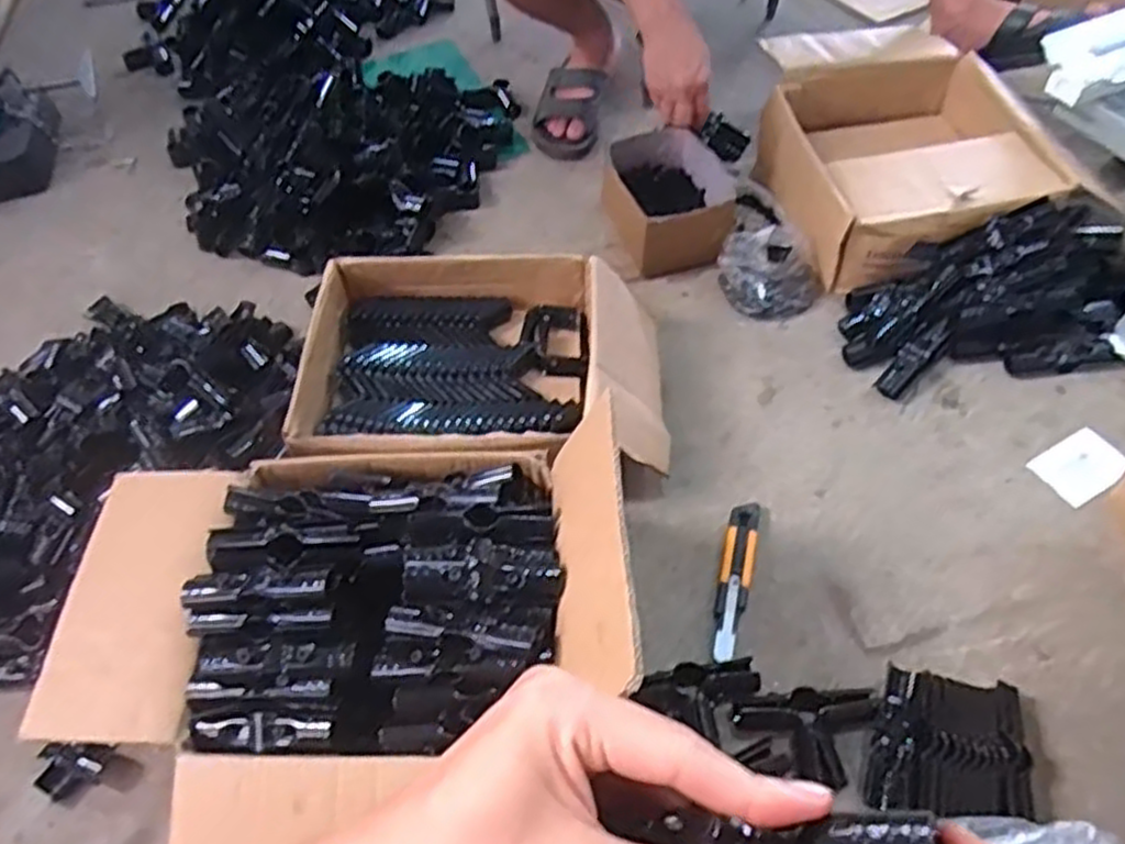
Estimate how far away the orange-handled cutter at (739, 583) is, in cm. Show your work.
Edge pixels: (746, 503), (721, 663)
Real size across the line of sight ≈ 17.2 cm
Size in the image = √((746 - 721)² + (663 - 503)²) = 162 px
Focal length ≈ 820 px
Depth = focal length × real size / size in the image = 820 × 17.2 / 162 = 87.1 cm
